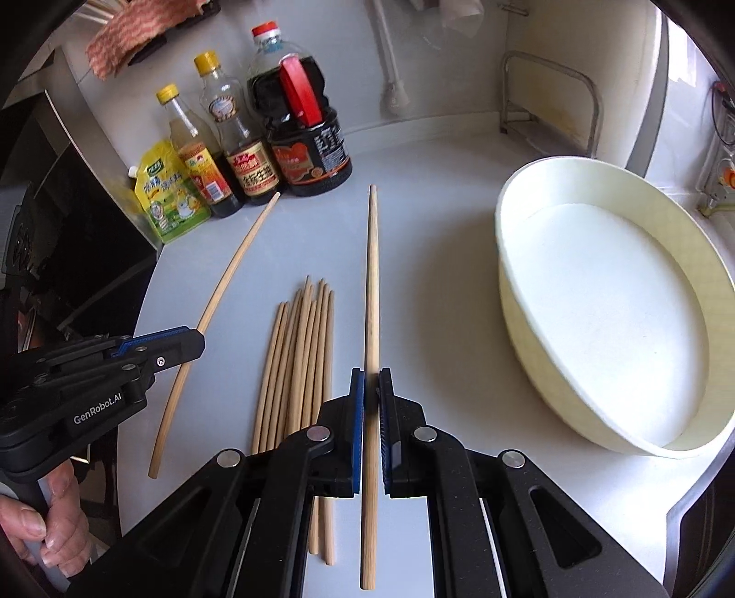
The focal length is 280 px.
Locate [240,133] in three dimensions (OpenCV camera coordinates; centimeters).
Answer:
(-17.5, -24.4, 29.6)

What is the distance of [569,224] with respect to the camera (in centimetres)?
22.7

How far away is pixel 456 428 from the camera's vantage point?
0.186m

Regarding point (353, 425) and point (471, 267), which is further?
point (471, 267)

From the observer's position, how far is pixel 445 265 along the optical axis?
0.263 m

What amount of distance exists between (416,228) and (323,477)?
10.84 inches

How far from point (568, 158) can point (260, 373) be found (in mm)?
371

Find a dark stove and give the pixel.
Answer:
(69,221)

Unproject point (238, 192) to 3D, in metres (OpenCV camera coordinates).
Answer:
(-0.209, -0.193, 0.387)

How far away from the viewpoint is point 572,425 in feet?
0.466

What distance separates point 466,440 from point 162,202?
55.7 cm

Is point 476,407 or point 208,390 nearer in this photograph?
point 476,407

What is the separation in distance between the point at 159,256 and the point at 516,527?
1.897ft

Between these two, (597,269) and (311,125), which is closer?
(597,269)

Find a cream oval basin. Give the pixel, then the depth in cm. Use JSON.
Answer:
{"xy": [515, 276], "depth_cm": 14.7}

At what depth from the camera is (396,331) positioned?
0.779ft

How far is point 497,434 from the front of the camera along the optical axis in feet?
0.579

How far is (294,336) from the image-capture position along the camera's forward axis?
0.248 m

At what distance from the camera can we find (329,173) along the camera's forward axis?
346 millimetres
